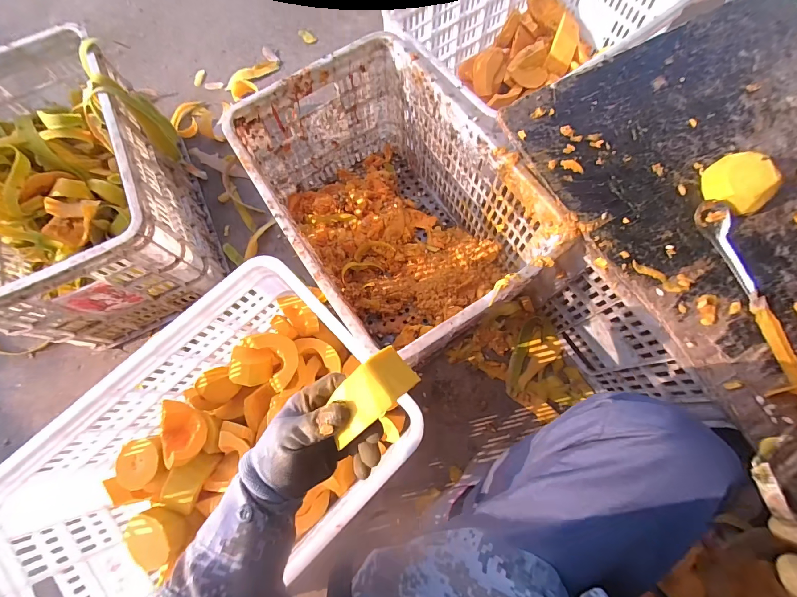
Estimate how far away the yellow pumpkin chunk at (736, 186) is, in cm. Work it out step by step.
Edges: (700, 183), (782, 183)
Real span ≈ 11.5 cm
Span in pixels = 782 − 700 = 82 px
Focal length ≈ 350 px
Distance = focal length × real span / span in pixels = 350 × 11.5 / 82 = 49.1 cm
